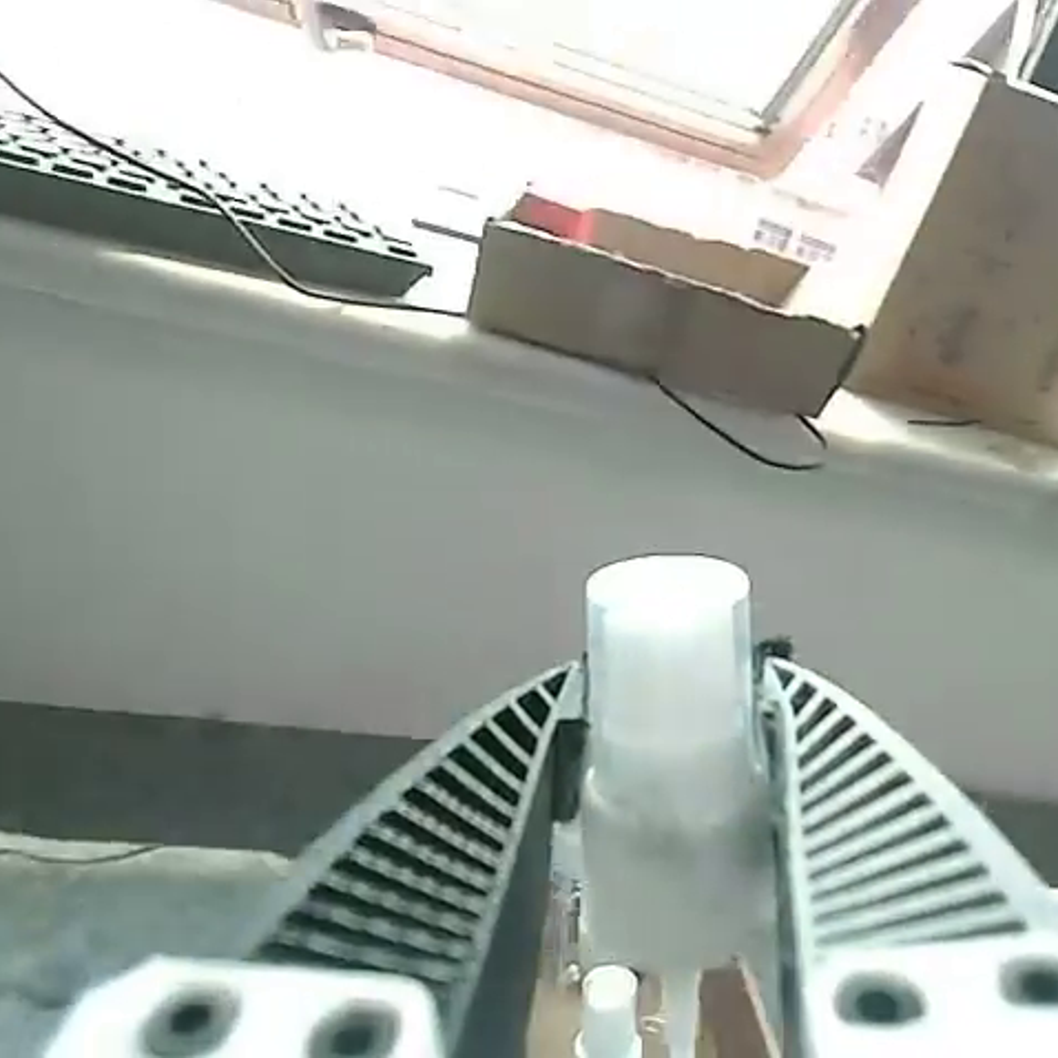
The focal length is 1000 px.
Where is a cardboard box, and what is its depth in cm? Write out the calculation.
Pixel: (578, 299)
Opposite edges: (480, 270), (842, 380)
Size in the image = √((842 − 480)² + (380 − 270)²) = 378 px
Physical size ≈ 17.9 cm
Distance from the camera = focal length × physical size ÷ size in the image = 1000 × 17.9 ÷ 378 = 47.4 cm
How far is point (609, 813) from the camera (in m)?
0.124
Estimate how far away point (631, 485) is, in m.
0.552
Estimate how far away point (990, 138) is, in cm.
50.2
